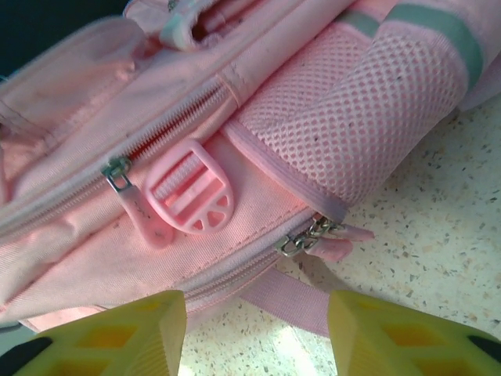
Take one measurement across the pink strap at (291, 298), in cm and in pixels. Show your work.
True size ≈ 2.9 cm
Endpoints: (282, 320), (300, 281)
Size in pixels = √((300 − 282)² + (320 − 281)²) = 43 px
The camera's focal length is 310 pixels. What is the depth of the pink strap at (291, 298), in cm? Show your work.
Depth = focal length × true size / size in pixels = 310 × 2.9 / 43 = 20.9 cm
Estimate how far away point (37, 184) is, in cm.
13.7
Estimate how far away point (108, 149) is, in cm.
13.5
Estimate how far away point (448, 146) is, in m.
0.171
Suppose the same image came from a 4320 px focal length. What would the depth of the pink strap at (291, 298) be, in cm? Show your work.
Depth = focal length × true size / size in pixels = 4320 × 2.9 / 43 = 291.3 cm
